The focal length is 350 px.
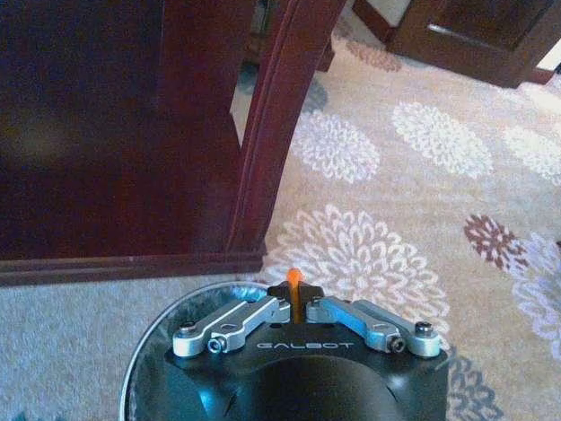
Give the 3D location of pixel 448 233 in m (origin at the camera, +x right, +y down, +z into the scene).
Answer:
(0.472, 0.066, 0.988)

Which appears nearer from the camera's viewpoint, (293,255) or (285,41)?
(285,41)

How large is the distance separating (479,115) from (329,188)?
3.544ft

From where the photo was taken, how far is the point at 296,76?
45.6 centimetres

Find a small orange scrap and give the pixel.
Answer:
(293, 279)

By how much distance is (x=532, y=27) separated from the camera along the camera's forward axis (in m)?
1.746

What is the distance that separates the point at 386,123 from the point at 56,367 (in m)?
1.198

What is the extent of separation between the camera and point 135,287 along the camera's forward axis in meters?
0.634

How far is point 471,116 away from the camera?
1571 millimetres

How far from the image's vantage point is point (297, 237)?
32.22 inches

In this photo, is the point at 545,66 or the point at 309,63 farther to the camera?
the point at 545,66

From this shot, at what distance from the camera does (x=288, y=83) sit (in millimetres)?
460

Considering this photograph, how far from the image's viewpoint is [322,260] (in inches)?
31.39

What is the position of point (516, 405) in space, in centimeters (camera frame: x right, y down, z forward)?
(47.2, 39.0, 70.2)

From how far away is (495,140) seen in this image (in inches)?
58.47

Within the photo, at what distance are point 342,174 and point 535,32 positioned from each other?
155.6 centimetres

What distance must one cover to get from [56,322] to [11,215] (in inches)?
7.67

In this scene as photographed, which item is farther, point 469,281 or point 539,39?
point 539,39
